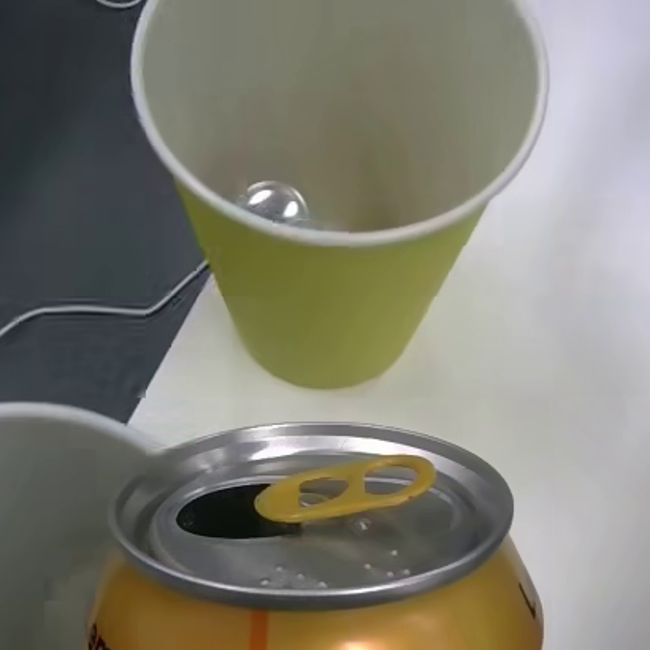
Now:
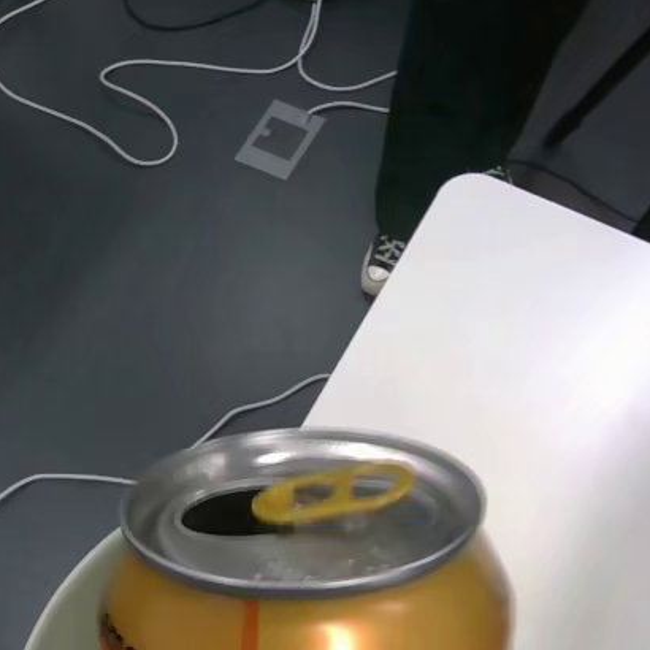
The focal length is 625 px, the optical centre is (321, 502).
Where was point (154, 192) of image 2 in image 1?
[129, 36]
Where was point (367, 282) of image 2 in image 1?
hidden
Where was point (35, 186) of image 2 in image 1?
[5, 32]
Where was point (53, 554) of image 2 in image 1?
[60, 383]
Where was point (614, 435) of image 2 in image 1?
[598, 88]
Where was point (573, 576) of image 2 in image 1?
[565, 200]
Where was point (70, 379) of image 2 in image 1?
[62, 221]
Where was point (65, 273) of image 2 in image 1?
[46, 119]
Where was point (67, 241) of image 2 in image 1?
[44, 87]
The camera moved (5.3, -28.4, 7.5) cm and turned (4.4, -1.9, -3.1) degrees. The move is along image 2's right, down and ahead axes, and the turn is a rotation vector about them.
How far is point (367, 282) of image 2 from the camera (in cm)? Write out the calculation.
Same point in image 1: hidden, so can't triangulate
Estimated depth ≈ 147.1 cm
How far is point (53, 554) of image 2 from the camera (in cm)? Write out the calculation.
Same point in image 1: (60, 383)
Lens distortion: small
Without the rotation = (60, 383) rotated by (-4.4, 1.9, 3.1) degrees = (92, 420)
Shift in y = 420 − 554 = -134 px
Pixels from centre = 420 − 502 = -82 px
Depth = (focal length × move down − pixels from centre × move ahead) ÷ shift = (625 × (-28.4) − (-82) × 7.5) ÷ (-134) = (-17750 − (-615)) ÷ (-134) = -17135 ÷ (-134) = 127.9 cm
